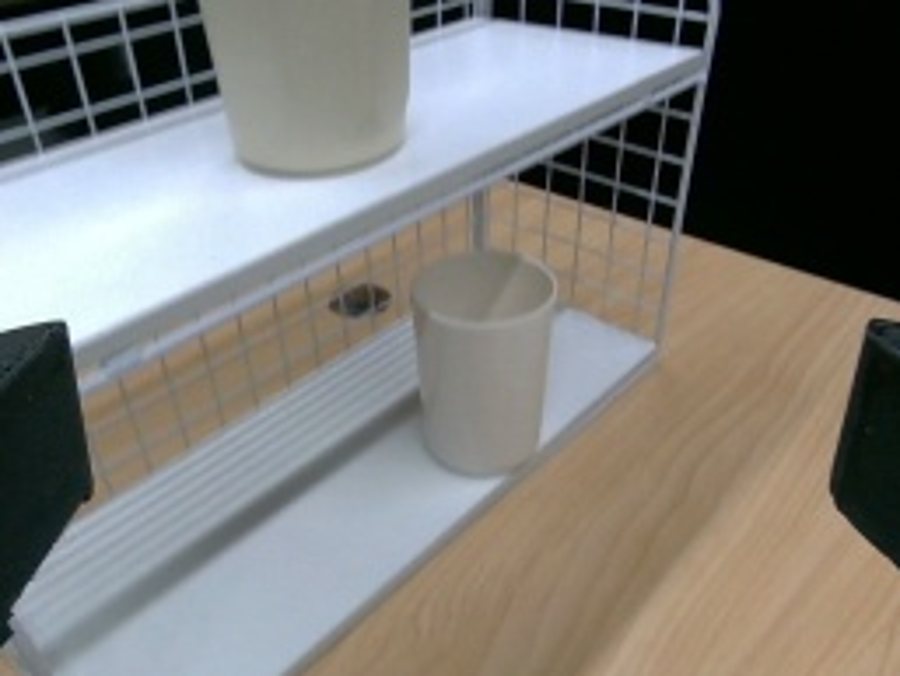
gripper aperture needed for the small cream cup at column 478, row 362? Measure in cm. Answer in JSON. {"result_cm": 6}
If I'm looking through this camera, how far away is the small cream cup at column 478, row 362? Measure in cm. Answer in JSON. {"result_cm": 36}
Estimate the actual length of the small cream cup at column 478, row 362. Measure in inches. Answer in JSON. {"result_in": 5}
